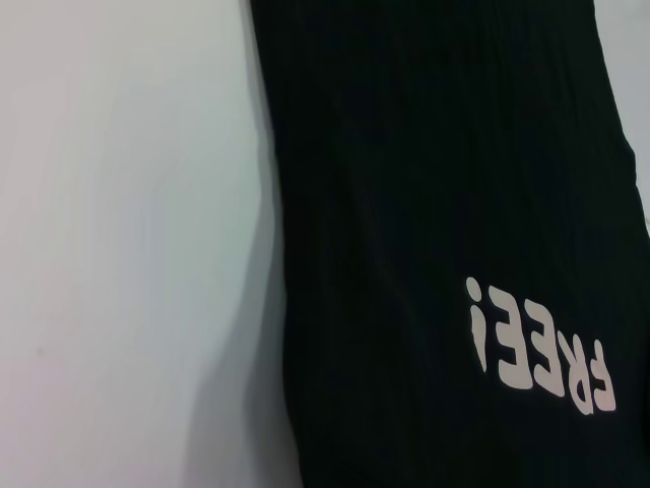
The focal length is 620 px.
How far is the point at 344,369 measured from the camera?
219mm

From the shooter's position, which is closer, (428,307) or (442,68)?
(428,307)

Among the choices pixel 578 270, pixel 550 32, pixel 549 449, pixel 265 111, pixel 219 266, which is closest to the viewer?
pixel 219 266

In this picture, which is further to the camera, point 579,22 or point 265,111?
point 579,22

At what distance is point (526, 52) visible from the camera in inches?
19.70

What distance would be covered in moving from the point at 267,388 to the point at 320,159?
9.4cm

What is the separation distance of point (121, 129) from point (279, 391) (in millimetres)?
99

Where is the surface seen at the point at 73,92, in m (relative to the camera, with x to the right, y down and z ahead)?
(-0.073, -0.047, 0.187)

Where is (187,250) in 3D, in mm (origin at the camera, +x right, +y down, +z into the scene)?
(-42, 1, 198)

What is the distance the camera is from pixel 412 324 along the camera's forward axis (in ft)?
0.858

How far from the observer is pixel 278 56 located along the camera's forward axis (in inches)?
10.26

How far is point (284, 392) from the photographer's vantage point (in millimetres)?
208

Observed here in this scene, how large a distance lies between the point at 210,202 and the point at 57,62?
63 millimetres

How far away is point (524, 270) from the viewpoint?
373mm

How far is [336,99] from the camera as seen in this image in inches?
10.48

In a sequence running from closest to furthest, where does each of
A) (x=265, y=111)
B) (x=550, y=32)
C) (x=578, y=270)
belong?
(x=265, y=111) → (x=578, y=270) → (x=550, y=32)

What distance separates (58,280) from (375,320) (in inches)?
4.73

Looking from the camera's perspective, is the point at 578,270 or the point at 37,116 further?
the point at 578,270

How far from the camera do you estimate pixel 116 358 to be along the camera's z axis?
0.169 meters

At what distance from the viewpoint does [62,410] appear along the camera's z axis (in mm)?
154

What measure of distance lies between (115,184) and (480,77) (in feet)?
0.986

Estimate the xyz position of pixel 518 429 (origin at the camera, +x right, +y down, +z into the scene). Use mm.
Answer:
(98, 89, 305)

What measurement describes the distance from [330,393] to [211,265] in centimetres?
5.9
